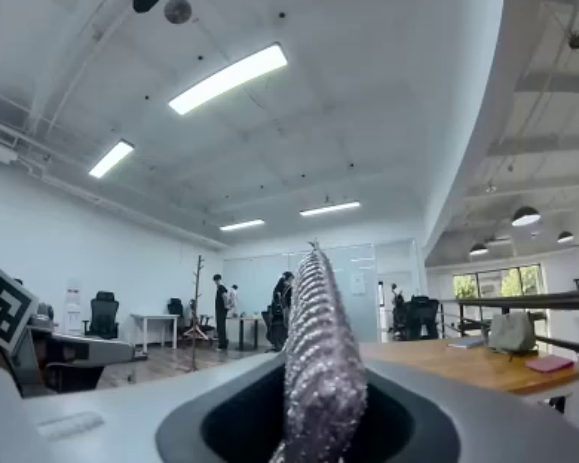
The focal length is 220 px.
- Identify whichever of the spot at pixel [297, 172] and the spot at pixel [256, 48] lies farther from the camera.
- The spot at pixel [297, 172]
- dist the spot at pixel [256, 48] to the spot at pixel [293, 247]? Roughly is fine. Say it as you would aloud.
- Four hundred twenty-one centimetres
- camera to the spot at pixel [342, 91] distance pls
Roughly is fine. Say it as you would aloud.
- Two hundred seventy-nine centimetres
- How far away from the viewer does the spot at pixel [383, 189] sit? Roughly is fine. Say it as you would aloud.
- Four hundred eighty centimetres
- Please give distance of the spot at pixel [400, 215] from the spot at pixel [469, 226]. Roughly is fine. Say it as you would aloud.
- Two hundred ninety-five centimetres
